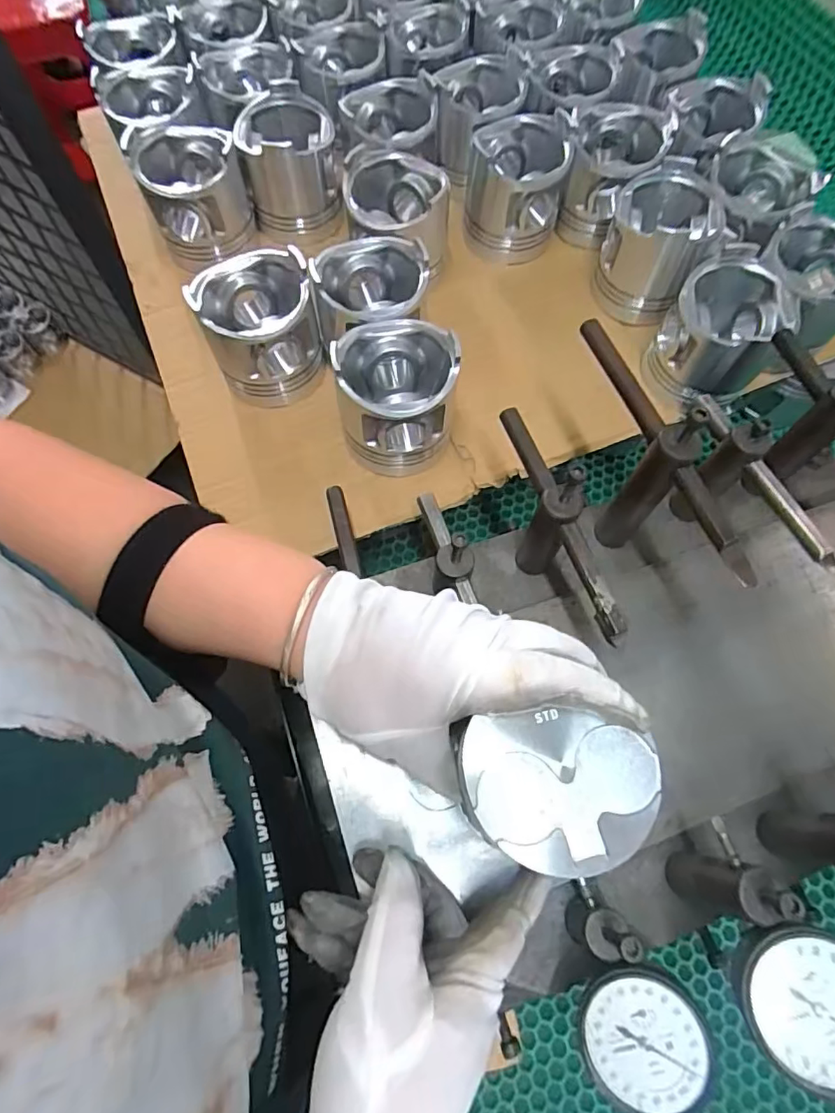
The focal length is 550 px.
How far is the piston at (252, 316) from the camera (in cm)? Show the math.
Edge pixels: (233, 256), (303, 392)
Real size ≈ 11.7 cm
Size in pixels = √((303 − 233)² + (392 − 256)²) = 153 px
Distance = focal length × real size / size in pixels = 550 × 11.7 / 153 = 42.1 cm
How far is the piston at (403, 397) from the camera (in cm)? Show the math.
Edge pixels: (394, 320), (394, 476)
Real size ≈ 11.3 cm
Size in pixels = 476 − 320 = 156 px
Distance = focal length × real size / size in pixels = 550 × 11.3 / 156 = 39.8 cm
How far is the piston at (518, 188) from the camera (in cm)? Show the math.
Edge pixels: (520, 114), (520, 263)
Real size ≈ 13.5 cm
Size in pixels = 263 − 114 = 149 px
Distance = focal length × real size / size in pixels = 550 × 13.5 / 149 = 49.8 cm
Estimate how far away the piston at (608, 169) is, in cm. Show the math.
Edge pixels: (620, 103), (595, 247)
Real size ≈ 13.4 cm
Size in pixels = √((620 − 595)² + (247 − 103)²) = 146 px
Distance = focal length × real size / size in pixels = 550 × 13.4 / 146 = 50.5 cm
